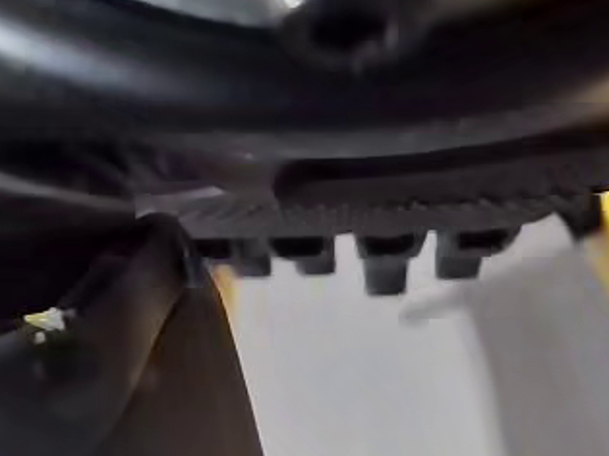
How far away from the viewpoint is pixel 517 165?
0.229ft

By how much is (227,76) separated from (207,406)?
37 mm

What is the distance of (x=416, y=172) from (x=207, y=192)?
2.6 cm

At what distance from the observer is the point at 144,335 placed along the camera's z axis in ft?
0.201

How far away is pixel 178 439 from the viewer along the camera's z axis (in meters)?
0.061

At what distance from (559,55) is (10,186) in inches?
2.17

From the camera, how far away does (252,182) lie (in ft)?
0.239

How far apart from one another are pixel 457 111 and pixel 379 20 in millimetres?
12

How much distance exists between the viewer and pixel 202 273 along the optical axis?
75 millimetres

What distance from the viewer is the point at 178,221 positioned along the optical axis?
0.270 feet

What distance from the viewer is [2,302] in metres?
0.066

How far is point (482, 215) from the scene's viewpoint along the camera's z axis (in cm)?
8.2

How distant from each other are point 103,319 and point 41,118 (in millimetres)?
20

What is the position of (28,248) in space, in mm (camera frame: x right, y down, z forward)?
(-31, 2, 66)

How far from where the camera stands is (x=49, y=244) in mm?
66

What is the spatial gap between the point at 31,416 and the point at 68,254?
21mm

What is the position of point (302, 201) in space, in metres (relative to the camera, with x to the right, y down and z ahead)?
(0.000, -0.003, 0.078)

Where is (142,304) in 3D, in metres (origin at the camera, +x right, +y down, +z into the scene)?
(-0.018, 0.008, 0.062)
